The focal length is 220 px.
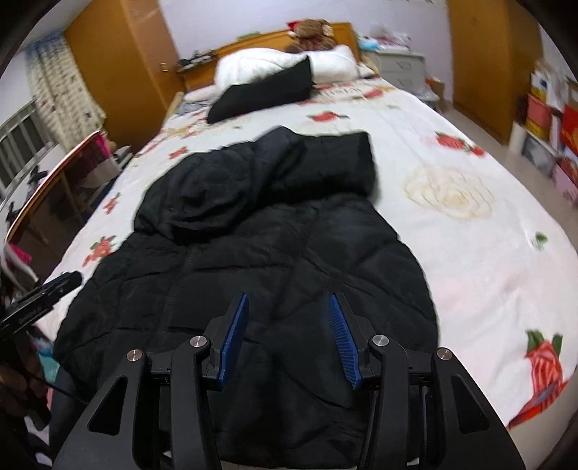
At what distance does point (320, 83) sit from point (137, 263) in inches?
49.02

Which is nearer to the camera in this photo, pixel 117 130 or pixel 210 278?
pixel 210 278

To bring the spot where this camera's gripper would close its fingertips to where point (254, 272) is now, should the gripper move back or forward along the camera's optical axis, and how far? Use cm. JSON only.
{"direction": "forward", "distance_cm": 7.5}

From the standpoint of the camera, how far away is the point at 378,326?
12.8cm

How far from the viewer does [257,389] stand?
116mm

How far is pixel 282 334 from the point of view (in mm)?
145

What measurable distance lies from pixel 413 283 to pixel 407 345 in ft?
0.178

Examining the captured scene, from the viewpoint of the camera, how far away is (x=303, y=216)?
273 mm

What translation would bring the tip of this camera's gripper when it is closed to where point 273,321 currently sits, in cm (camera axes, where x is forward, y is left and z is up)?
(2.8, 1.2, -2.2)

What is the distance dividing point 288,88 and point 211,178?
2.515 ft

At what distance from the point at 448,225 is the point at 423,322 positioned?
18.9cm

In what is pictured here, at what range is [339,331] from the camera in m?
0.092

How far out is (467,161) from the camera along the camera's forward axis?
354 mm

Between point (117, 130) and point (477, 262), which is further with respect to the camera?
point (117, 130)

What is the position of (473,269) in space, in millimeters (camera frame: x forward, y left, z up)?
(176, -201, -29)

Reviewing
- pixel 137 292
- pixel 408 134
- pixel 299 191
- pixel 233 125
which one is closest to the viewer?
pixel 137 292

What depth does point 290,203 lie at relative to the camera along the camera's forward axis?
31.0 centimetres

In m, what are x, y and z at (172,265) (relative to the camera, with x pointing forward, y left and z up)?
(0.252, 0.145, -0.029)

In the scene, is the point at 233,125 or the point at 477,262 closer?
the point at 477,262

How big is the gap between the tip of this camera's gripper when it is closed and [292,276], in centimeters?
6.0

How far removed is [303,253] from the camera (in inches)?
8.23

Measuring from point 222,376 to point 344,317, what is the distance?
56mm

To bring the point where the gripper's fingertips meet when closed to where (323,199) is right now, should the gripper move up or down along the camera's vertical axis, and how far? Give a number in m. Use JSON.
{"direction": "up", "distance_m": 0.097}

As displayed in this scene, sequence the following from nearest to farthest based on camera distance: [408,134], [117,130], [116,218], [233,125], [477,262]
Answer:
[477,262] → [408,134] → [116,218] → [233,125] → [117,130]

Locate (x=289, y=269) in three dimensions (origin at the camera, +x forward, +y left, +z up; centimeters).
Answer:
(19.6, -0.2, -2.4)

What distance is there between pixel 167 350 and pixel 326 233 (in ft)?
0.606

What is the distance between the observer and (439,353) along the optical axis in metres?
0.061
